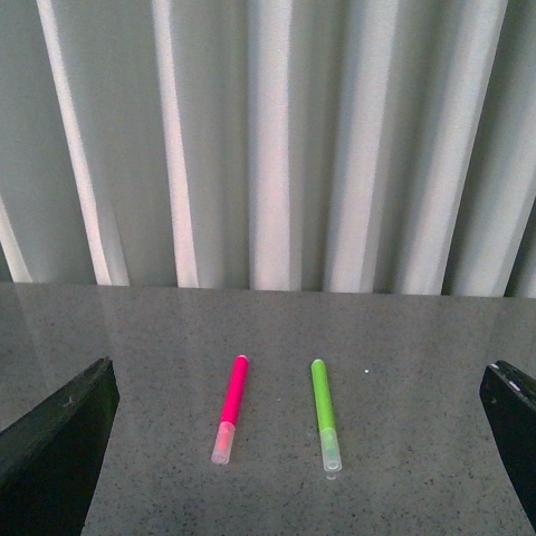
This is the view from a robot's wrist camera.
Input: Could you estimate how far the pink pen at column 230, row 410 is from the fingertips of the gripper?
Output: 35.0 cm
